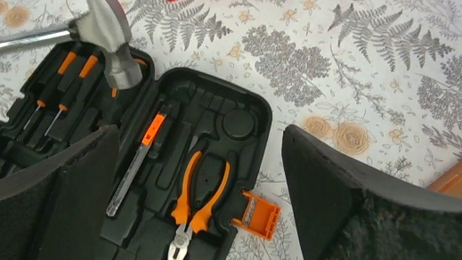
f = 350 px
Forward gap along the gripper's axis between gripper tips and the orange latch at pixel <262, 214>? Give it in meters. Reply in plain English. Looking down the gripper's axis, the fingertips are behind the orange latch at pixel <262, 214> by 0.054m.
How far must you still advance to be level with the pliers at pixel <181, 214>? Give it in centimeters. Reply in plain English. Looking down the gripper's axis, the fingertips are behind the pliers at pixel <181, 214> by 4.9cm.
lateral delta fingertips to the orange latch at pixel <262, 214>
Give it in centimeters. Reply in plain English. Centering the tool tip on the orange latch at pixel <262, 214> calls for a sideways translation of 6.6cm right.
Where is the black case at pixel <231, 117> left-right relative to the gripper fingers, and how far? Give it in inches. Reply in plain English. The lateral shift required before the jaws line up with the black case at pixel <231, 117> is 1.4in right.
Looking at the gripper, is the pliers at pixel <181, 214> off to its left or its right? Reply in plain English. To grasp the pliers at pixel <181, 214>, the jaws have to slide left.
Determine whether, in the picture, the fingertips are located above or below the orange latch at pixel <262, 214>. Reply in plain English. In the picture, the fingertips are above the orange latch at pixel <262, 214>.
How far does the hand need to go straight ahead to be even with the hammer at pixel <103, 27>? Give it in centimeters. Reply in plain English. Counting only the direction the gripper points, the hammer at pixel <103, 27> is ahead of the jaw tips by 5.9cm.
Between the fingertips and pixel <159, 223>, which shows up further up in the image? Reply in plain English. In the image, the fingertips appear further up.
